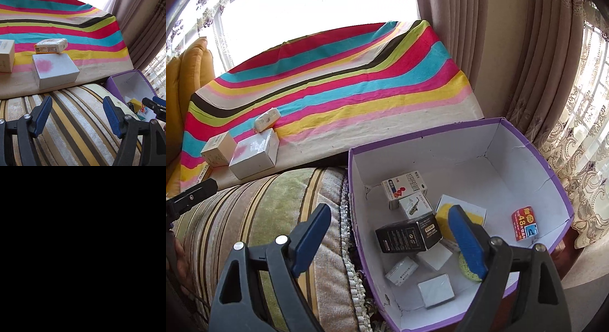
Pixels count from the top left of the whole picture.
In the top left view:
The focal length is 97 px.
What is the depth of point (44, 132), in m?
0.10
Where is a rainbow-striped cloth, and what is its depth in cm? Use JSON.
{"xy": [31, 15], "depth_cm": 41.7}
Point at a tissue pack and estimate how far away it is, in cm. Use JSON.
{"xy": [50, 46], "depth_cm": 21.5}
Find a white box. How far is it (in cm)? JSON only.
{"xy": [55, 69], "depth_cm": 18.4}
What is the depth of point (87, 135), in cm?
10.9
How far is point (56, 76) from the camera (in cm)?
17.7
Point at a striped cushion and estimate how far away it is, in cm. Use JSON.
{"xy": [63, 120], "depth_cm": 12.3}
